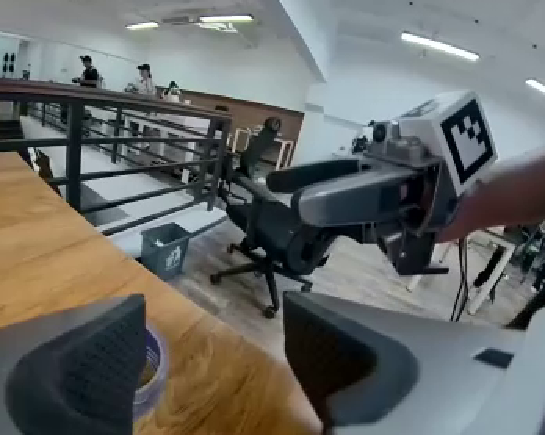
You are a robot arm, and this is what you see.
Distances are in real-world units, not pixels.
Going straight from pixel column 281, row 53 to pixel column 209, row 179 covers 3954 millimetres.
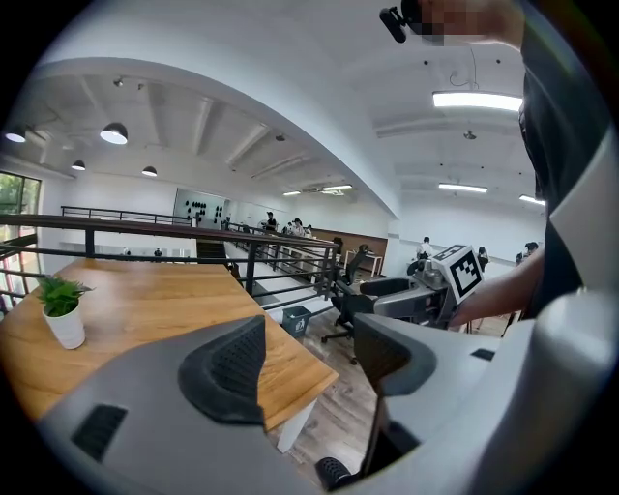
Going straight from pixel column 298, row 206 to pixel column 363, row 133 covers 4944 millimetres.
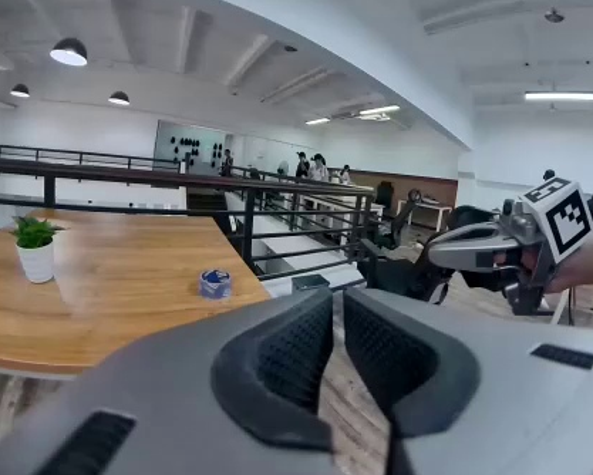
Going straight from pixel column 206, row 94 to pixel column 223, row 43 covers 2390 millimetres.
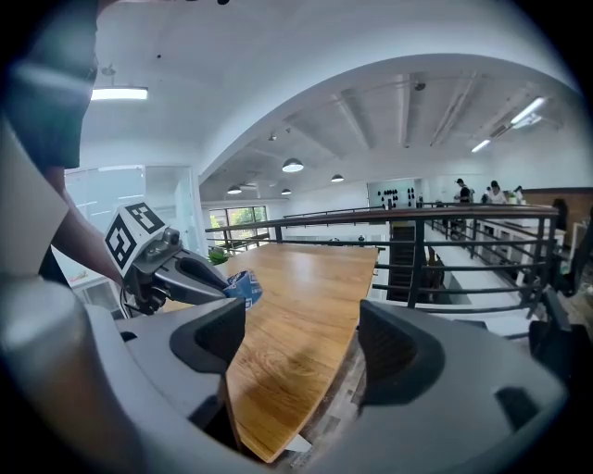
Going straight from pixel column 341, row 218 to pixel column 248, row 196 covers 5832 millimetres.
